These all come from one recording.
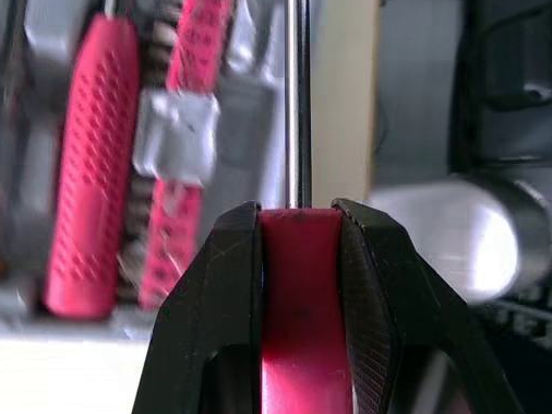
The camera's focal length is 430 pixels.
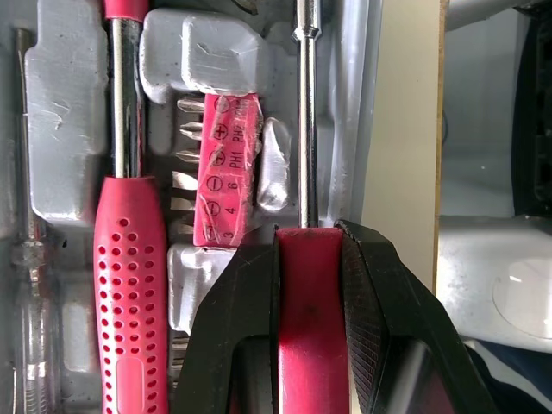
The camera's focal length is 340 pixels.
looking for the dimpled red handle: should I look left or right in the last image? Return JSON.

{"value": "left"}

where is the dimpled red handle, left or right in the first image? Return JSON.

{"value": "left"}

